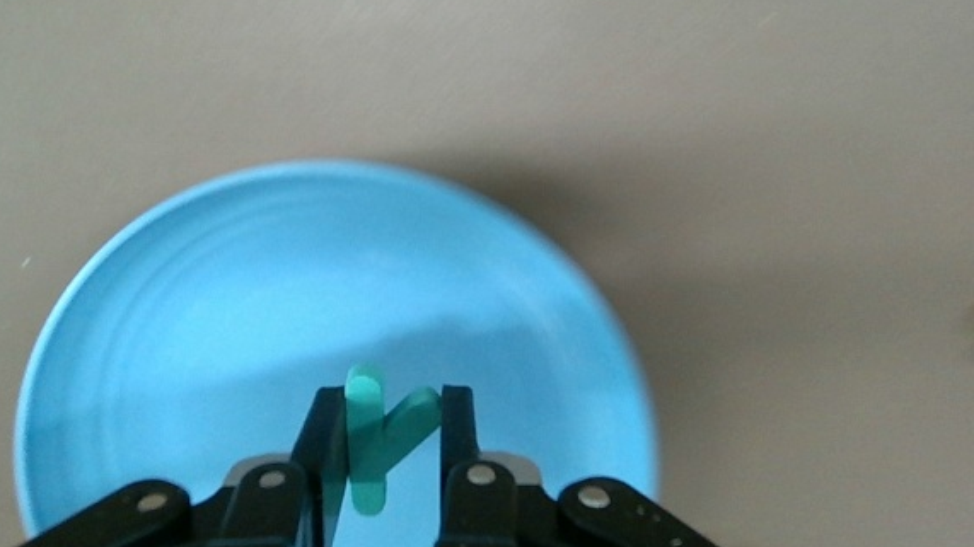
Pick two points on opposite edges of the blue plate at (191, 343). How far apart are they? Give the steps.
Actual size ≈ 17.3 cm
Edges: (34, 356), (614, 319)
Size in pixels = √((614 − 34)² + (356 − 319)²) = 581 px
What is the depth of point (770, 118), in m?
0.209
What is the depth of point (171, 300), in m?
0.216
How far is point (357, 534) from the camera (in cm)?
22.7
